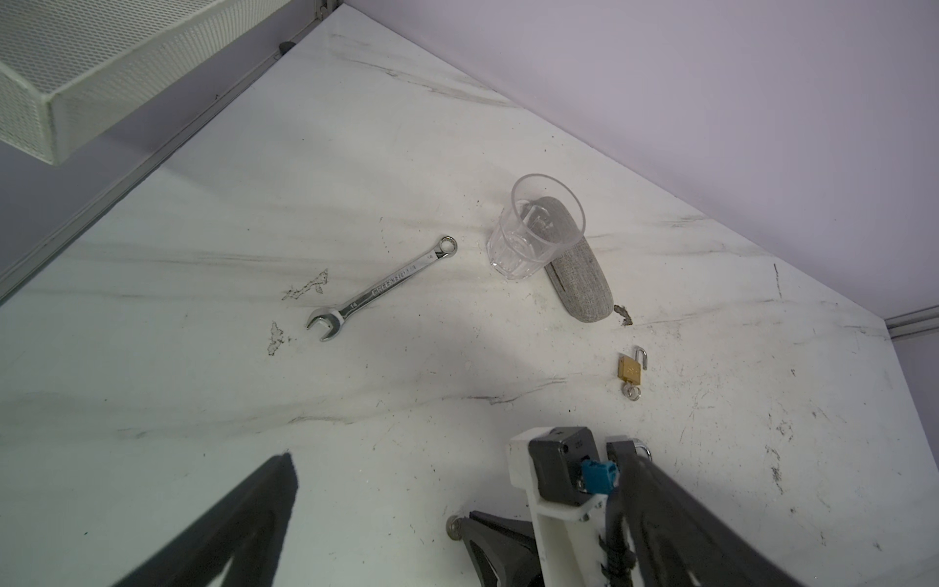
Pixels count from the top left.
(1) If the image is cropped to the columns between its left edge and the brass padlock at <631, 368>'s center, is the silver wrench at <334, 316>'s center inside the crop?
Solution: Yes.
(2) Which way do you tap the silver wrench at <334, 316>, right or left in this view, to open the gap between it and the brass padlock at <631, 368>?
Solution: Left.
